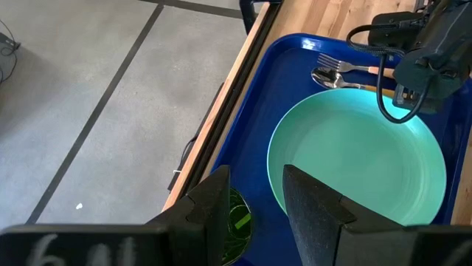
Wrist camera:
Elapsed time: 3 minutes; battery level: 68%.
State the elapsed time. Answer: 3 minutes
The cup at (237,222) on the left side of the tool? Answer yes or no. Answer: Yes
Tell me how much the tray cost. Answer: I can't tell the tray's price from a photo.
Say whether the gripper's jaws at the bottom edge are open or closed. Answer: Open
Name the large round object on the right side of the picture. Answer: A mint-green plate
